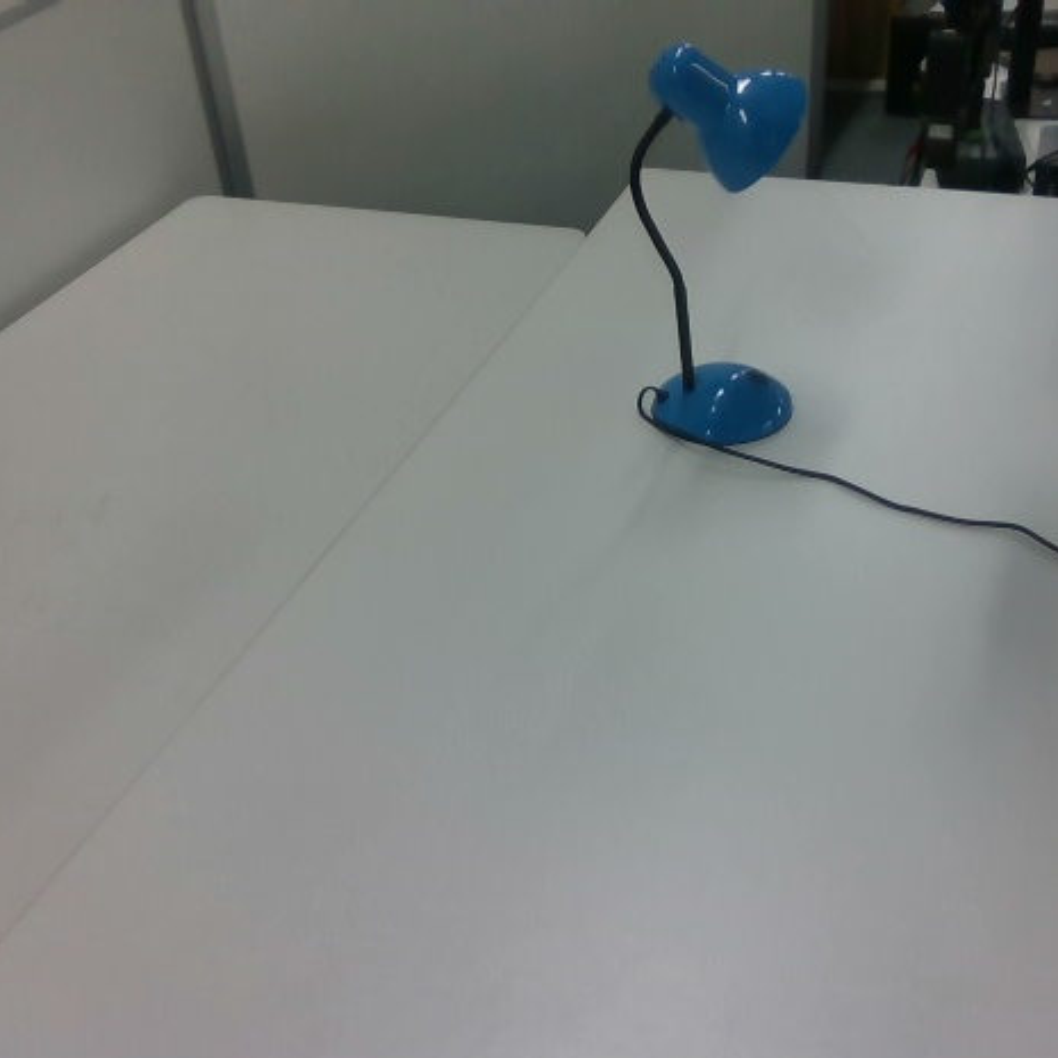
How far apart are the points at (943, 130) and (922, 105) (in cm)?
3.1
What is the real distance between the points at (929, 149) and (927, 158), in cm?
0.7
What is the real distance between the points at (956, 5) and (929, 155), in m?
0.104
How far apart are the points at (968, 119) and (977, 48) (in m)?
0.102
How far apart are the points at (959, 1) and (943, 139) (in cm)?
9.4
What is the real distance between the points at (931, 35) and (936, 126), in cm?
6.7
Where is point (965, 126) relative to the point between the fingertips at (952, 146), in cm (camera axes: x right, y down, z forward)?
1.9, -2.5, 3.0
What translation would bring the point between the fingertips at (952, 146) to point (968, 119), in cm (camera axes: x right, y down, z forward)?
2.0, -2.9, 2.6
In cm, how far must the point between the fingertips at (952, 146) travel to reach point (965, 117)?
4.4
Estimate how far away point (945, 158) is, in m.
1.015
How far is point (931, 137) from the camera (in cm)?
101.2
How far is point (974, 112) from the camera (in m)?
1.087
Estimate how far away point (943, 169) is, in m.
1.028
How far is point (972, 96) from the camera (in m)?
1.081
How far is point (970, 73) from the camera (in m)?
0.994
